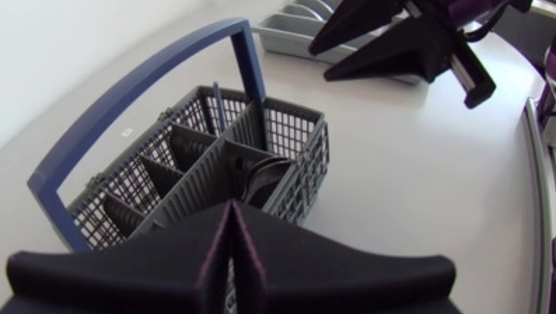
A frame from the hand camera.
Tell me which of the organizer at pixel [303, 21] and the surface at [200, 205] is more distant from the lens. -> Farther: the organizer at pixel [303, 21]
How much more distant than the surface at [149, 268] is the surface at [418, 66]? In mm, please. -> The surface at [418, 66] is farther by 148 mm.
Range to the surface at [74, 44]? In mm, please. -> I'd estimate 580 mm.
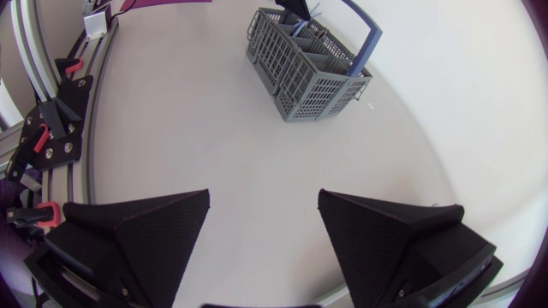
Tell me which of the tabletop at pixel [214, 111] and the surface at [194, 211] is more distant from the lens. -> Farther: the tabletop at pixel [214, 111]
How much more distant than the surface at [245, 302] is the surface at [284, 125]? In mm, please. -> The surface at [284, 125] is farther by 159 mm.
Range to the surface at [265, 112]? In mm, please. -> I'd estimate 331 mm.
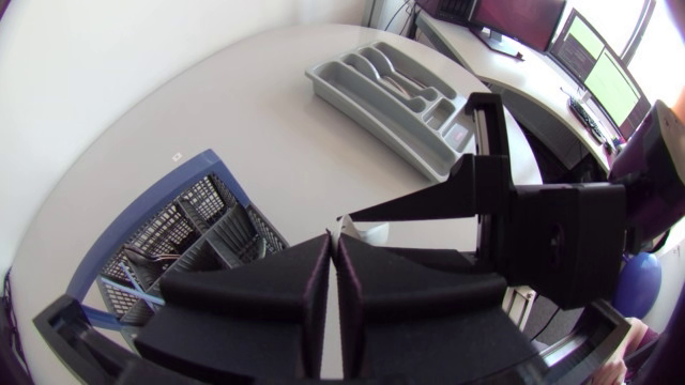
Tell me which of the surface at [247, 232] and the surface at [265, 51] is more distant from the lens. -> Farther: the surface at [265, 51]
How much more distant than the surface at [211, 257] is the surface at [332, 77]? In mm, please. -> The surface at [332, 77] is farther by 281 mm.
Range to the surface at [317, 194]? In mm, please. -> I'd estimate 391 mm.
